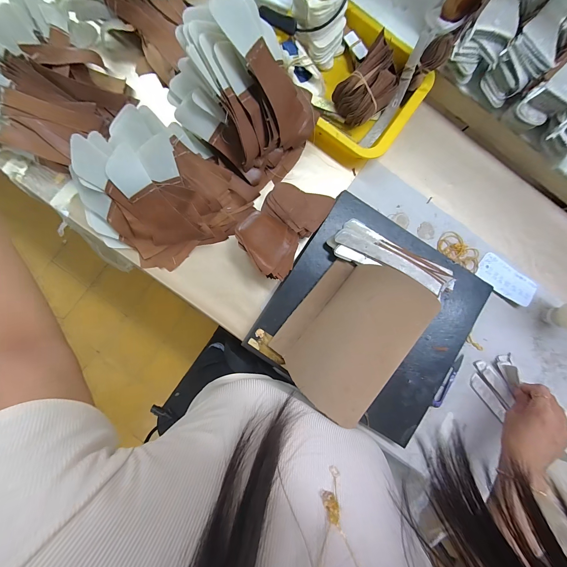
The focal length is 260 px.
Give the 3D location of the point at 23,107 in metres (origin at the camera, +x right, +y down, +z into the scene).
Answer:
(-0.390, -0.264, 0.387)

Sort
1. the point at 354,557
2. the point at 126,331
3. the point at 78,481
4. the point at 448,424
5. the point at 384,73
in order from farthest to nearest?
the point at 126,331 → the point at 448,424 → the point at 384,73 → the point at 354,557 → the point at 78,481

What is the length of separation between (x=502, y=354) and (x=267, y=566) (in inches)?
19.35

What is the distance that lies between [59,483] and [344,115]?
52.5 cm

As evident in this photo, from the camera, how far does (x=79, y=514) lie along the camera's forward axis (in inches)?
5.09

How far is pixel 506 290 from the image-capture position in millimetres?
448

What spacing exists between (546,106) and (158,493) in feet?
2.094

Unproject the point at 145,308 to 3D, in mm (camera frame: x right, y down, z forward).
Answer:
(-597, 106, 1114)

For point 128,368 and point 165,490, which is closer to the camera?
point 165,490

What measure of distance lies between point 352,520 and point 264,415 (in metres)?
0.099

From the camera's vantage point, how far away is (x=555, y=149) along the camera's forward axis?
15.93 inches

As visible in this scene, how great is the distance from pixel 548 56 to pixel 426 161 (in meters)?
0.182

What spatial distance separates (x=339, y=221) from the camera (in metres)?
0.417

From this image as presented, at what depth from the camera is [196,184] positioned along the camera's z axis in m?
0.390

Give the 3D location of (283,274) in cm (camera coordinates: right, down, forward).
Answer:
(0.0, -1.3, 38.1)

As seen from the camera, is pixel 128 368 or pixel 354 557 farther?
pixel 128 368

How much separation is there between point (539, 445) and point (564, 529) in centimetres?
25.4

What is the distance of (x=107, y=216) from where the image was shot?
39.4 cm

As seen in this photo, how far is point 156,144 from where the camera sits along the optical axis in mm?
356

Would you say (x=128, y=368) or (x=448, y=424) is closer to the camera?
(x=448, y=424)

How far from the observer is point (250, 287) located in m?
0.435

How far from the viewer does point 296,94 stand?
385 millimetres

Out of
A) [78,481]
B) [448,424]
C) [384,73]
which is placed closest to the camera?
[78,481]
